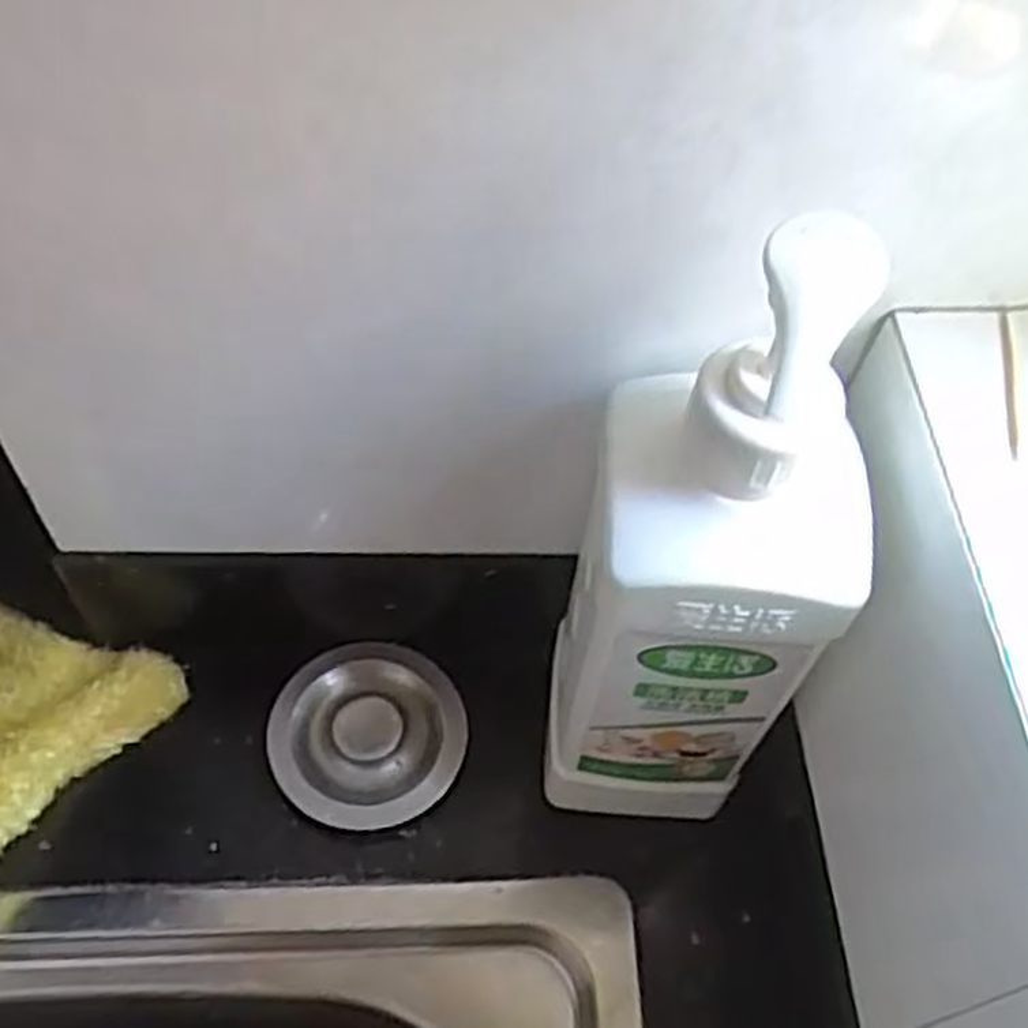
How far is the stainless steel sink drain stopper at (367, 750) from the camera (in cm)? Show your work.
Endpoints: (265, 737), (468, 737)
Physical size: about 8.9 cm
Size in pixels = 468 - 265 = 203 px
Focal length: about 1040 px
Depth = focal length * physical size / size in pixels = 1040 * 8.9 / 203 = 45.6 cm
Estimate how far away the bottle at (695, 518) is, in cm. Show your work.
Endpoints: (802, 215), (668, 816)
Physical size: about 20.1 cm
Size in pixels = sqrt((802 - 668)^2 + (816 - 215)^2) = 616 px
Depth = focal length * physical size / size in pixels = 1040 * 20.1 / 616 = 33.9 cm
